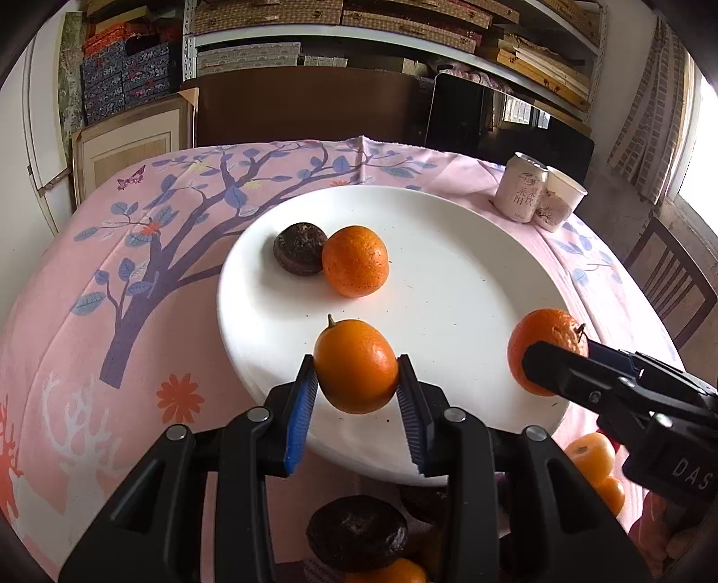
Operator: Range to pixel x=514, y=141 (meters)?
Robot: Approximately 0.891 m.
Operator: Quick one: pixel x=446, y=216 nearer the lens than pixel x=408, y=130?
Robot: Yes.
Operator: What is the distance between the camera and pixel x=397, y=125 (meters)?
Robot: Approximately 0.900 m.
Operator: Work out how far pixel x=570, y=167 is from the camera's viewpoint. I need it in meters.
Robot: Approximately 0.950 m.
Operator: For this image, determine the depth of pixel x=345, y=68. I need it in meters.
Robot: Approximately 0.734 m.
Operator: Let me check the distance from pixel x=514, y=141 to pixel x=570, y=167. I need it in meters.
Robot: Approximately 0.405 m.
Operator: Work out how far pixel x=318, y=126 is from the camera's viewpoint. I need it in meters.
Robot: Approximately 0.869 m.
